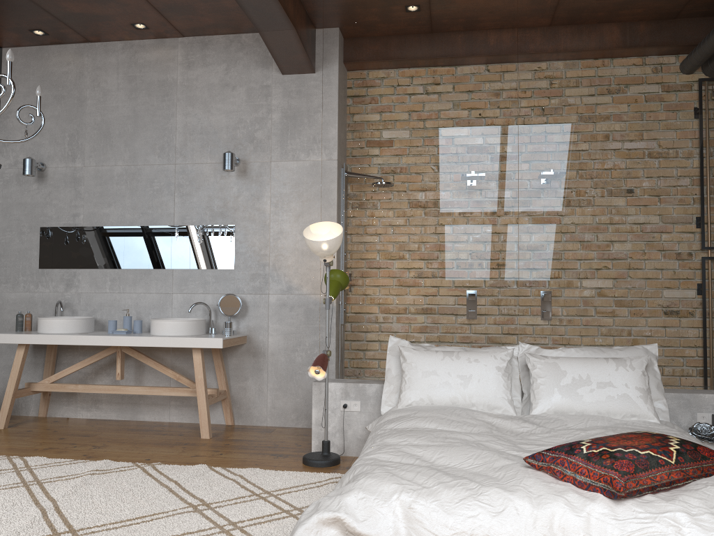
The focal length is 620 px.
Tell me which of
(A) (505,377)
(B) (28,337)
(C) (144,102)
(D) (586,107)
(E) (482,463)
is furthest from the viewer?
(C) (144,102)

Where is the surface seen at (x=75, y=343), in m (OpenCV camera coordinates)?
(-2.21, 0.59, 4.86)

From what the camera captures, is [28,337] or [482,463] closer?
[482,463]

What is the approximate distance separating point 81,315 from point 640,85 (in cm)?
485

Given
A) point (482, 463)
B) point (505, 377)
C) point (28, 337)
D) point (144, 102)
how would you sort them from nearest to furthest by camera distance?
point (482, 463) → point (505, 377) → point (28, 337) → point (144, 102)

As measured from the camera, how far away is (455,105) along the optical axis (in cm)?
442

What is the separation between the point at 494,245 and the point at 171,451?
2678mm

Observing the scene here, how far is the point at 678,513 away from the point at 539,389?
1620 millimetres

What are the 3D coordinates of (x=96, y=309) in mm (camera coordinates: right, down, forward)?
(-2302, 367, 5465)

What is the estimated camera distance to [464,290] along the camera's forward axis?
14.3ft

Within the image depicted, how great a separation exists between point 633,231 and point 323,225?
210 cm

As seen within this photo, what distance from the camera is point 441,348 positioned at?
13.3ft

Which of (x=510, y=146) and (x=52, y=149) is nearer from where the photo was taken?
(x=510, y=146)

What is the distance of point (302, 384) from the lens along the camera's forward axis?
16.9 ft

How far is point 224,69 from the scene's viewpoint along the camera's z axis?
5.38 metres

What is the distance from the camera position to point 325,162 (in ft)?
14.9

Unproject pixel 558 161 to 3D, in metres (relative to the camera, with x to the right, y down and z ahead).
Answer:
(1.40, -0.74, 4.29)

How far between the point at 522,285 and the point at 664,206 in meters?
1.07

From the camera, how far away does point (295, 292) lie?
5.19 metres

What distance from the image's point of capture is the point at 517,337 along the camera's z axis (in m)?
4.28

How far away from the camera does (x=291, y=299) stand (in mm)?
5194

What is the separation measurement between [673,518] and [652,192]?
8.87ft
